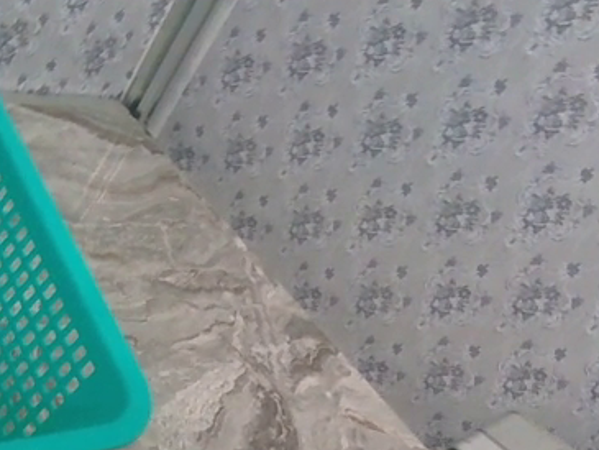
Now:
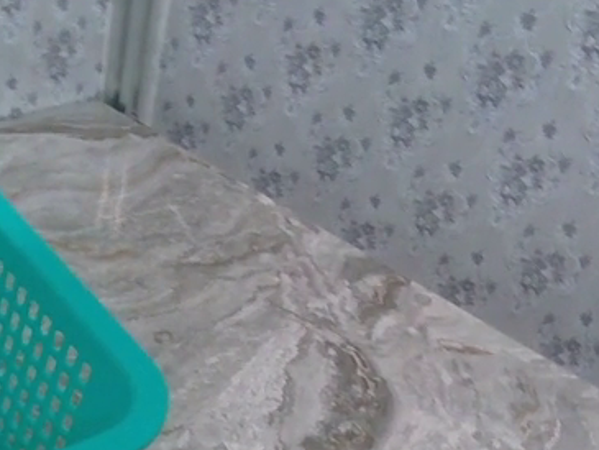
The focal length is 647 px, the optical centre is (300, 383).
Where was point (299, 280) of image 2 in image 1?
[250, 324]
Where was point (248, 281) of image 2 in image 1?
[209, 313]
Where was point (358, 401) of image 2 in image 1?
[271, 442]
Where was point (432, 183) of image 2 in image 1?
[380, 276]
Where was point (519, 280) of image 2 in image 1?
[424, 377]
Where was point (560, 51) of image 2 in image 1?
[507, 215]
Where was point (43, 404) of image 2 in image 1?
[39, 380]
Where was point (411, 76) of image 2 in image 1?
[390, 187]
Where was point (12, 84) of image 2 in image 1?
[50, 66]
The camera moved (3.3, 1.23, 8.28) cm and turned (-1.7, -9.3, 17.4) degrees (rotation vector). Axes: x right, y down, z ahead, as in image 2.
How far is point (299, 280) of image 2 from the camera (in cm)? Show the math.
Same point in image 1: (250, 324)
Lens distortion: small
Without the rotation = (250, 324) rotated by (1.7, 9.3, -17.4) degrees = (335, 307)
Parallax in x = 335 - 299 = 36 px
Pixels from centre = 335 - 300 = 35 px
Depth = (focal length × move right - pixels from centre × move ahead) / parallax = (647 × 3.3 - 35 × 8.28) / 36 = (2135.1 - 289.8) / 36 = 1845.3 / 36 = 51.3 cm
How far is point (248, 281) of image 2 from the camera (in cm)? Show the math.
Same point in image 1: (209, 313)
Lens distortion: small
Without the rotation = (209, 313) rotated by (1.7, 9.3, -17.4) degrees = (293, 309)
Parallax in x = 293 - 248 = 45 px
Pixels from centre = 293 - 300 = -7 px
Depth = (focal length × move right - pixels from centre × move ahead) / parallax = (647 × 3.3 - (-7) × 8.28) / 45 = (2135.1 - (-57.96)) / 45 = 2193.06 / 45 = 48.7 cm
